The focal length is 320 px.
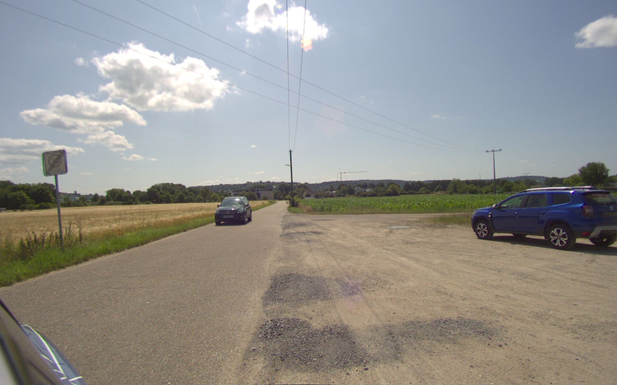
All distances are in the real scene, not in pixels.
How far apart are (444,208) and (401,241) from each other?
16.2 metres

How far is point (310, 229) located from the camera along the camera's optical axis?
15150 mm

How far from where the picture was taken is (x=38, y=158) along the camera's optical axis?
8649mm

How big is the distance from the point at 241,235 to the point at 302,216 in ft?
44.2

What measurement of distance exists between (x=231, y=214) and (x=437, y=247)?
41.8 feet

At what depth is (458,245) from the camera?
9.53 metres

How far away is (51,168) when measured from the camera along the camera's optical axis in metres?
8.91

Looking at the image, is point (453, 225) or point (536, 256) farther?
point (453, 225)

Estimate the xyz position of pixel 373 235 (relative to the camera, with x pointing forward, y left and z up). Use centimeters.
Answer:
(1271, -279, -171)

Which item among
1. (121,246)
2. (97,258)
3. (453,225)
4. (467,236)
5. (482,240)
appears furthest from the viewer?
(453,225)

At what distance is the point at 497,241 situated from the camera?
33.1 feet

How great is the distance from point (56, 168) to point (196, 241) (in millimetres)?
4650

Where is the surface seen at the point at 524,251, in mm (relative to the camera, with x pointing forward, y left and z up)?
(7971, -5485, -1448)

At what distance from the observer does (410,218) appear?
20.5 metres

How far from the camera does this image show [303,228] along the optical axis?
1561 centimetres

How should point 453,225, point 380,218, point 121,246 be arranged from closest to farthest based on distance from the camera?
1. point 121,246
2. point 453,225
3. point 380,218

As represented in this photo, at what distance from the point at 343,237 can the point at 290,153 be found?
3527 centimetres

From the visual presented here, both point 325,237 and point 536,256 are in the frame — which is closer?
point 536,256

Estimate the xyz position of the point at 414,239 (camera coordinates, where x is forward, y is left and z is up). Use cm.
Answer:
(1150, -397, -167)

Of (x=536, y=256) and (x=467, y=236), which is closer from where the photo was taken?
(x=536, y=256)

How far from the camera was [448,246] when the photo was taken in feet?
31.2

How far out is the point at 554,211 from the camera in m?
8.92

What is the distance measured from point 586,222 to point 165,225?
17.0 meters
